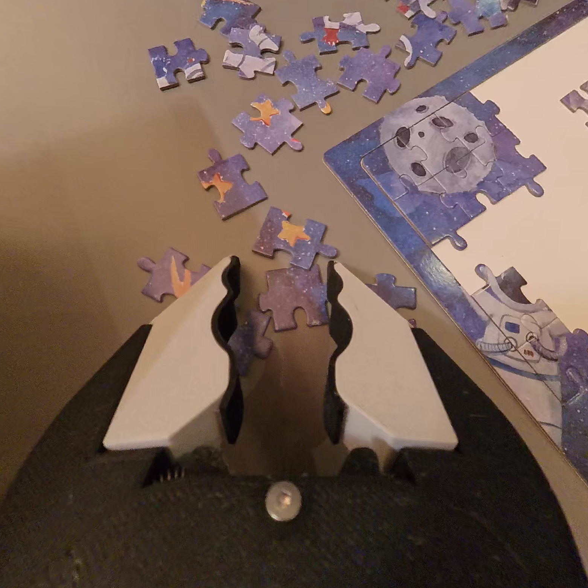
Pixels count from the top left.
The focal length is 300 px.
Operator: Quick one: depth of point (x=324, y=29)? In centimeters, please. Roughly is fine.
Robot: Maybe 19 centimeters.
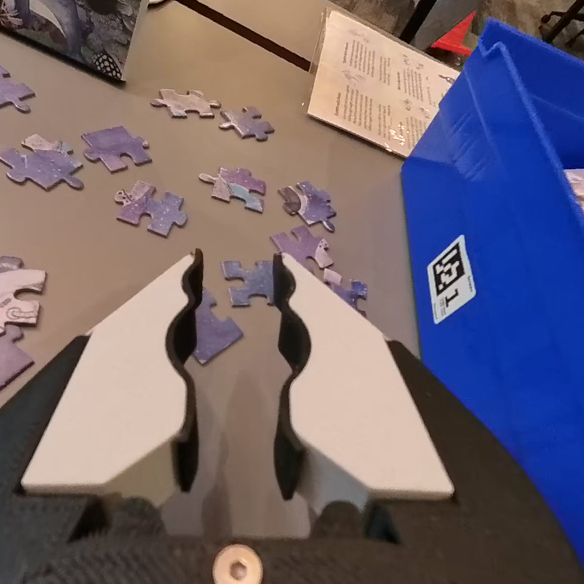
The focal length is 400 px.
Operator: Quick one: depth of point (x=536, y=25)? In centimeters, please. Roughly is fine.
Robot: Maybe 379 centimeters.
